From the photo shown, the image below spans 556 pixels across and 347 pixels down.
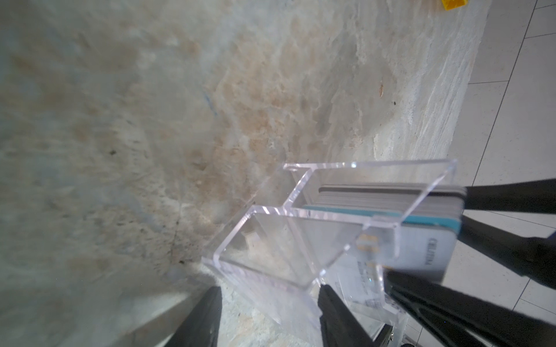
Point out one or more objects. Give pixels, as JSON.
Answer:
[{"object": "credit cards", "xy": [391, 198]}, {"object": "stand", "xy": [301, 210]}]

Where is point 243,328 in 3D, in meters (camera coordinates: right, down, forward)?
(-0.014, 0.081, 0.117)

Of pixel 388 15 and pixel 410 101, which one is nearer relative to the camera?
pixel 388 15

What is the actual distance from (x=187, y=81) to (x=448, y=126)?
17.58 inches

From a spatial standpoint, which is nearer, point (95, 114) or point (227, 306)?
point (95, 114)

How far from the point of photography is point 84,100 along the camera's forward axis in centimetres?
5.3

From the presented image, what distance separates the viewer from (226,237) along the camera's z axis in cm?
9.3

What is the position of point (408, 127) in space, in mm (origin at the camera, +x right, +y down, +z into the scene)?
(154, -59, 213)

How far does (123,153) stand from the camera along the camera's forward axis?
6.1 cm

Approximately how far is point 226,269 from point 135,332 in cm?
4.1

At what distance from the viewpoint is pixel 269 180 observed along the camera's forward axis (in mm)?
102

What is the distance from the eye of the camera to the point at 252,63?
0.265ft

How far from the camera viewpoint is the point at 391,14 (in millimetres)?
139

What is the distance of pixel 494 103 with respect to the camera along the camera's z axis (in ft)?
1.293

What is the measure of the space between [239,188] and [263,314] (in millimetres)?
85

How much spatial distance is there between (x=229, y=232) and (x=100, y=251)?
4.7 centimetres

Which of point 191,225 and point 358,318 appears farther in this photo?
point 358,318

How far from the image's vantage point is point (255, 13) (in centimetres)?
7.7
